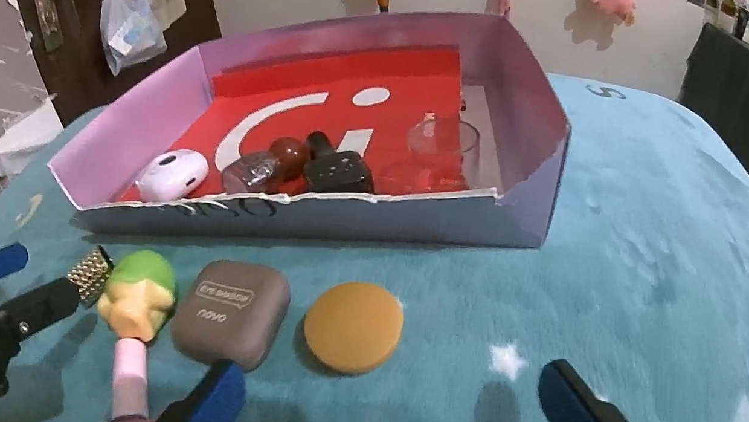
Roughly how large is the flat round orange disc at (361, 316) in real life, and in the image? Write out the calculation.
Real span ≈ 3.8 cm
Opposite edges: (324, 367), (382, 288)
Apparent span = sqrt((382 - 324)^2 + (367 - 288)^2) = 98 px
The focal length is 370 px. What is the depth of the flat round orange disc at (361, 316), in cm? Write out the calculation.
Distance from the camera = focal length * real span / apparent span = 370 * 3.8 / 98 = 14.3 cm
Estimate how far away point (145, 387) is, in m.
0.13
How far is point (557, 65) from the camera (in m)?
1.08
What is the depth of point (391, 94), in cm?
29.4
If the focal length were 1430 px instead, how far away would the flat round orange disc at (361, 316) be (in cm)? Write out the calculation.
Distance from the camera = focal length * real span / apparent span = 1430 * 3.8 / 98 = 55.4 cm
